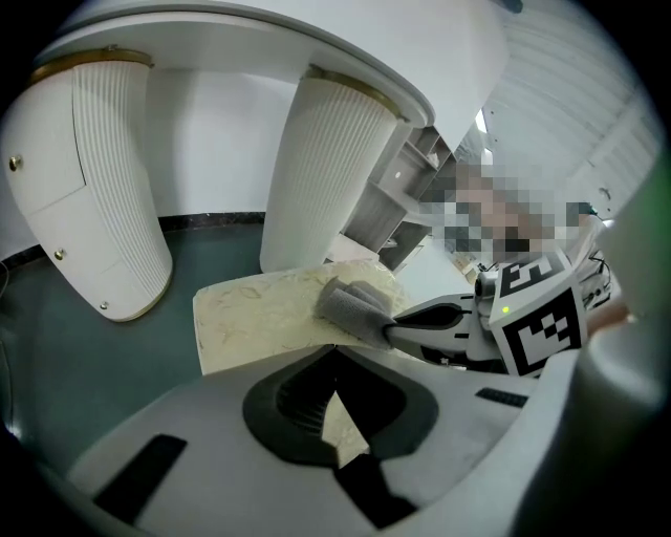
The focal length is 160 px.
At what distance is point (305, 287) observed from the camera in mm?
219

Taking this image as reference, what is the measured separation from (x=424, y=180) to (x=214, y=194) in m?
1.716

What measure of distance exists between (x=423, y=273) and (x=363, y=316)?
2296mm

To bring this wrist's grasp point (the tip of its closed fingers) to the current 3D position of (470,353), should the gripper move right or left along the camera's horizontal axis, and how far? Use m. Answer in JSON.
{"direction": "right", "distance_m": 0.104}

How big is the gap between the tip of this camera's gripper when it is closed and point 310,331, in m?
0.081

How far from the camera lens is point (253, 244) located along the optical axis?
2.694ft

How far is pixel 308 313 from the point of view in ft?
0.635

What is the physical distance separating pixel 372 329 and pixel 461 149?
259.15 inches

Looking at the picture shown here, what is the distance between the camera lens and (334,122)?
0.281 meters

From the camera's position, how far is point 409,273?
1990 millimetres

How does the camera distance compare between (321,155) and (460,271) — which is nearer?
(321,155)

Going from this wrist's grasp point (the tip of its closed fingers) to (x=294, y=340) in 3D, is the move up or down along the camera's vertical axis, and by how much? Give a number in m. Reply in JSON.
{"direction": "down", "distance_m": 0.027}

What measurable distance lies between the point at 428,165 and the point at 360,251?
106.8cm

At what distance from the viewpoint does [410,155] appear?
1.083 metres

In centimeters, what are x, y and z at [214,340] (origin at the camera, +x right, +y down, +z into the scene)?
(-12.9, 7.8, 13.6)

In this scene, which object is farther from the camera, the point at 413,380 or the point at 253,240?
the point at 253,240

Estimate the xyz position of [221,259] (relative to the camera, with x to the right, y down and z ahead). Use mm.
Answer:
(-556, -39, 677)

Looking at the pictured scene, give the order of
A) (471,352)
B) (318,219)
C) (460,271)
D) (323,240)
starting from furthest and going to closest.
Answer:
(460,271) → (323,240) → (318,219) → (471,352)

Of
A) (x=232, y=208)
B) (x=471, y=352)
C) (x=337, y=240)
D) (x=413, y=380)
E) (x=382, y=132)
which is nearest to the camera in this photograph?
(x=413, y=380)

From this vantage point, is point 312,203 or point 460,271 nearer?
point 312,203

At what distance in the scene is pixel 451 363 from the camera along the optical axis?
124 mm

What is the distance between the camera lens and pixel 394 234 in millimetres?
1705

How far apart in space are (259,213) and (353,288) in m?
0.918

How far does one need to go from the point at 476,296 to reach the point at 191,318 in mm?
778

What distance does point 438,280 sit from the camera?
2.213 meters

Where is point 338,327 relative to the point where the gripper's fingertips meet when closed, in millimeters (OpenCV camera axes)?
(-5, 23, 84)

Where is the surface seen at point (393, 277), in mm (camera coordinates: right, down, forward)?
(122, 21, 323)
